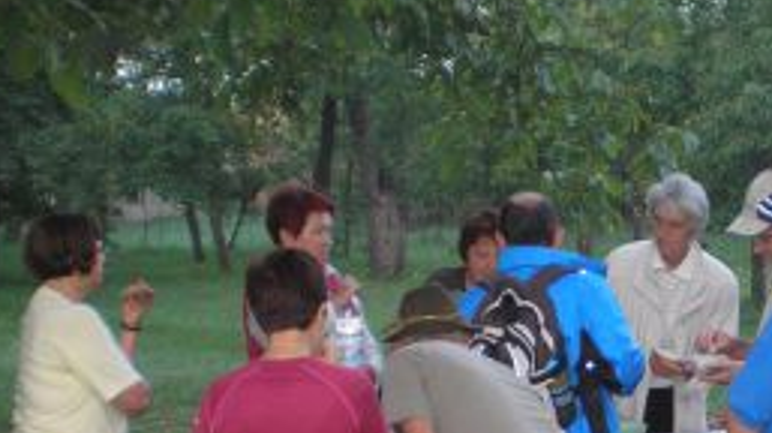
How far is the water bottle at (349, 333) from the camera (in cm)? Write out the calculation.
Edges: (339, 304), (361, 368)
Real size: about 24.3 cm
Apparent size = sqrt((361 - 339)^2 + (368 - 304)^2) = 68 px
Focal length: about 1800 px
Distance from the camera = focal length * real size / apparent size = 1800 * 24.3 / 68 = 643.2 cm
